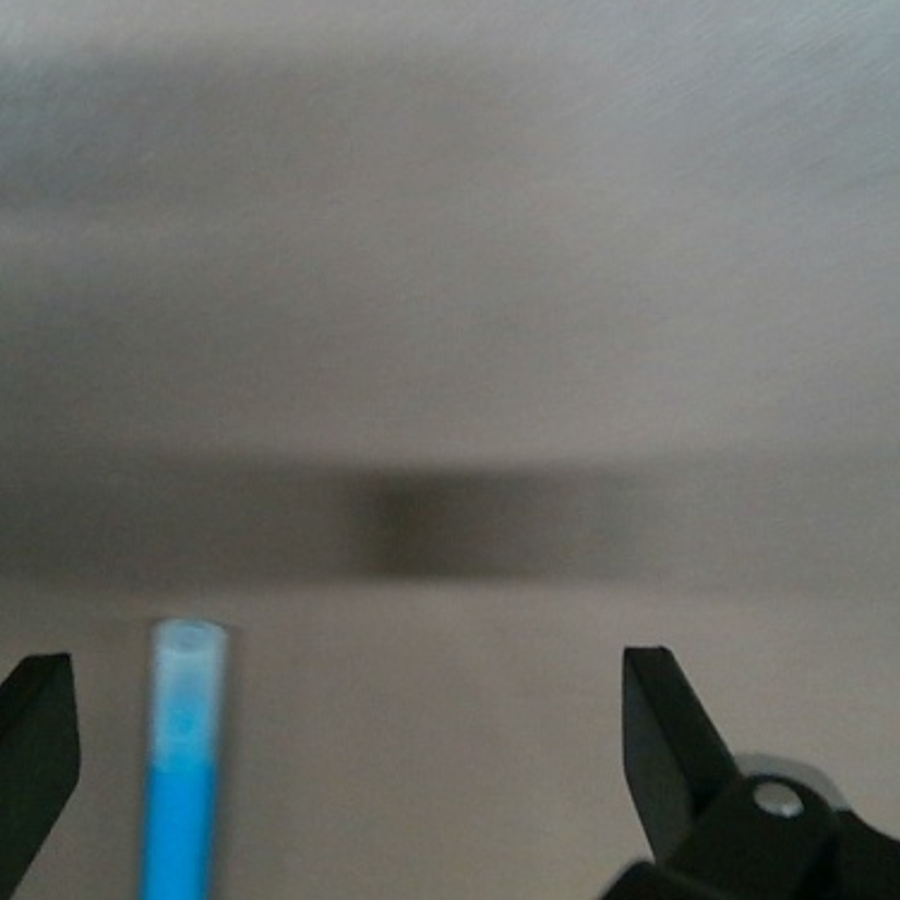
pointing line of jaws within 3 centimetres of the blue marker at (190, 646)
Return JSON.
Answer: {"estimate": false}
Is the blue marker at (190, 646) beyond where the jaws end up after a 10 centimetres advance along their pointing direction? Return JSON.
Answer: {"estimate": false}
